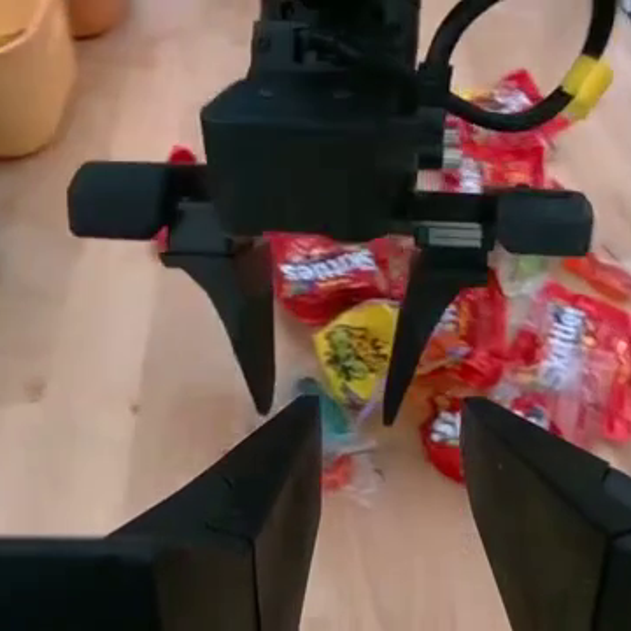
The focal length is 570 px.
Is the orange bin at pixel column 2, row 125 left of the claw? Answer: Yes
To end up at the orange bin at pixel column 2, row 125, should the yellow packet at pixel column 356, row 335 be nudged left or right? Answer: Left
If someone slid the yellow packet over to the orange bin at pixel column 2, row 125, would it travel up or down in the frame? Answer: Up
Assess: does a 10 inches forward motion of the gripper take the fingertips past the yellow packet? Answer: Yes
